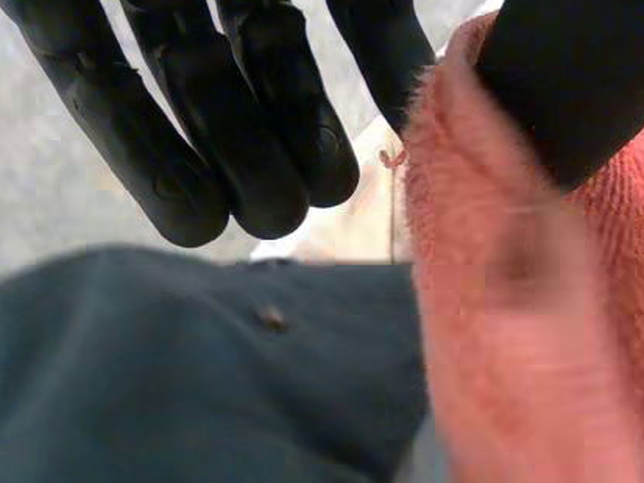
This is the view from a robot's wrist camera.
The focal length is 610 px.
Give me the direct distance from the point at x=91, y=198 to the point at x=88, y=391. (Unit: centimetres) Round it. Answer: 43 cm
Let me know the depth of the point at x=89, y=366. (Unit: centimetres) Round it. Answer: 19 cm
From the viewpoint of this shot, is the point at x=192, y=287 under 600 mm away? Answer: Yes
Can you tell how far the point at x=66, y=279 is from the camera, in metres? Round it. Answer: 0.24 m
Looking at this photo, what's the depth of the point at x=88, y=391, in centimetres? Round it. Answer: 18 cm
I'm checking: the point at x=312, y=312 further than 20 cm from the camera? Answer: Yes
